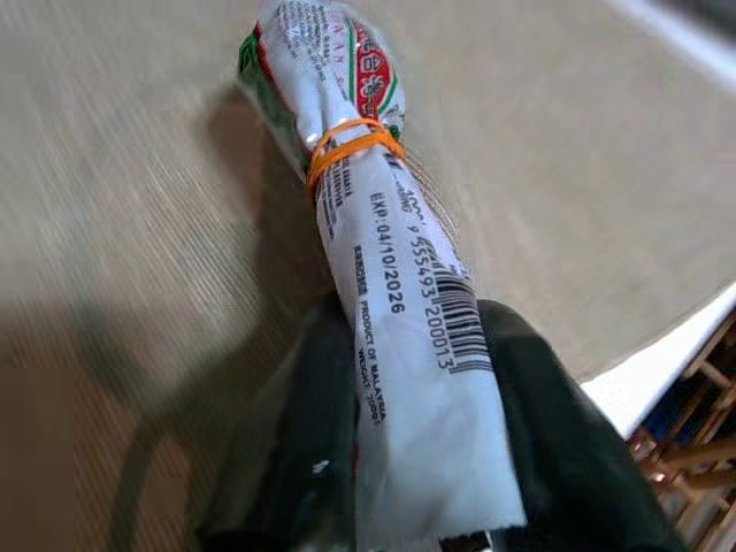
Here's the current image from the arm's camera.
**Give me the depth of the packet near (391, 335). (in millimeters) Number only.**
71

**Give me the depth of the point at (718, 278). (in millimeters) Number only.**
174

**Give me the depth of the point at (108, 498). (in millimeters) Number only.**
108

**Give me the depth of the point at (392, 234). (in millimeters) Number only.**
84

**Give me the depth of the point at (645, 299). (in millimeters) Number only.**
164

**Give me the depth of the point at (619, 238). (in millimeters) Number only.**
175

